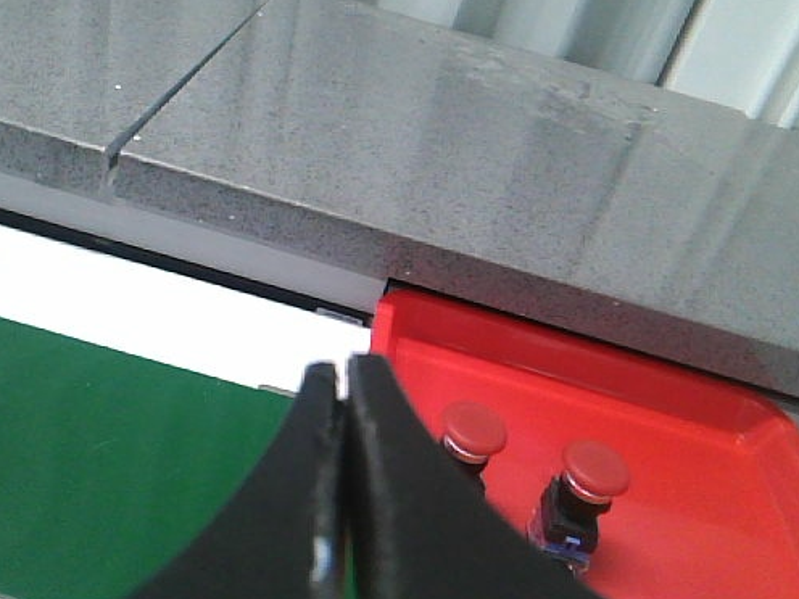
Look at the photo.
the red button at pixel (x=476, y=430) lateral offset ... right: 3 in
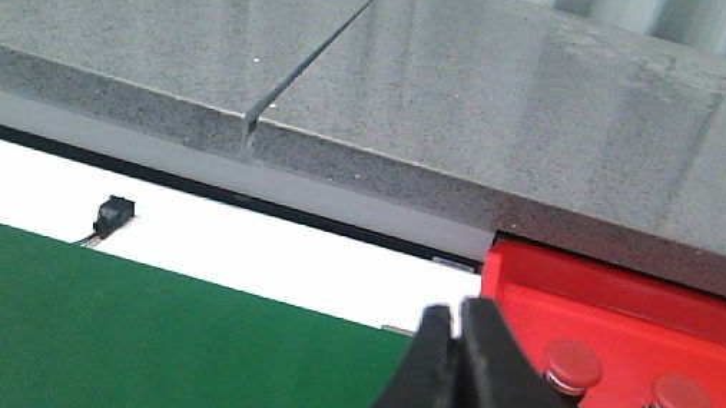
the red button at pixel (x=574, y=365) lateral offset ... right: 3 in
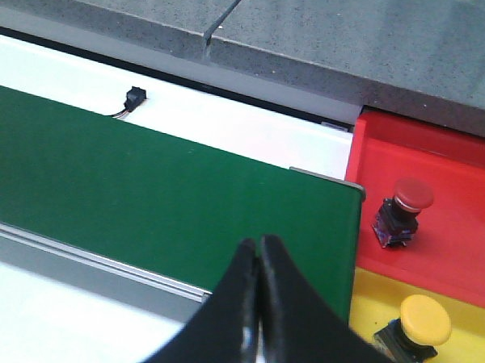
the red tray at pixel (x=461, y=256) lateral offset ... right: 9 in
